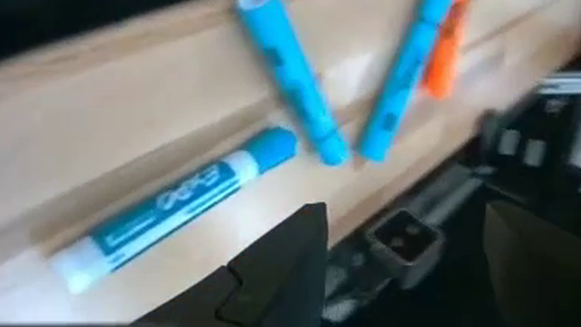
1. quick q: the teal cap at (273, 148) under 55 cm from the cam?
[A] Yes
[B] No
A
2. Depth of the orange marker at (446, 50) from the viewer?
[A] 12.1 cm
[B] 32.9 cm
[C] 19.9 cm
B
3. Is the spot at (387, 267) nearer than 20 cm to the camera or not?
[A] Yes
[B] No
B
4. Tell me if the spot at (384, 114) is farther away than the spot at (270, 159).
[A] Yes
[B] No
A
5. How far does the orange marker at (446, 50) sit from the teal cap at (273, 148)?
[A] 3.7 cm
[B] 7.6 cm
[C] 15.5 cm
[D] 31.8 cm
C
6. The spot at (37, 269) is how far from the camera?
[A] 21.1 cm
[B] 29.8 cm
A
